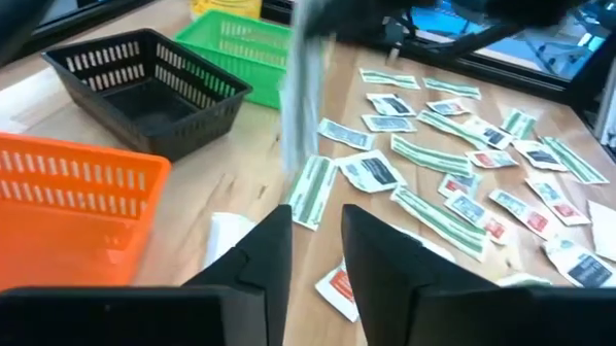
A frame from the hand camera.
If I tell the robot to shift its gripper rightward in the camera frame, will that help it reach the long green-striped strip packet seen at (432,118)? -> yes
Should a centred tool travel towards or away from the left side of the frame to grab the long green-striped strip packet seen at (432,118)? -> away from
